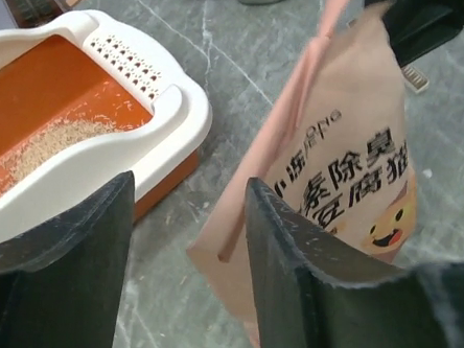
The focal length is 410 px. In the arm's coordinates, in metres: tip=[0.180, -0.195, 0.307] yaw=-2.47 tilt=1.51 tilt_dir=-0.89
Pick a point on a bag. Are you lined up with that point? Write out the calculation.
Bag: at (331, 156)
Spot straight below the gripper: (255, 337)
Offset right in the picture ≈ 0.065 m
Offset up in the picture ≈ 0.057 m
Picture right, in the arm's axes = (cos(yaw), sin(yaw)) = (cos(-2.47), sin(-2.47)) = (-0.783, -0.622)
Picture up, in the arm's axes = (-sin(yaw), cos(yaw)) = (0.622, -0.783)
Move = offset right × picture right + offset up × picture up = 0.065 × (-0.783, -0.622) + 0.057 × (0.622, -0.783) = (-0.015, -0.085) m
Target = tip + move = (0.180, -0.195) + (-0.015, -0.085) = (0.165, -0.280) m
Length of the move = √((-0.015)² + (-0.085)²) = 0.086 m
Lined up (within 0.02 m)? 0.086 ≥ 0.02, so no
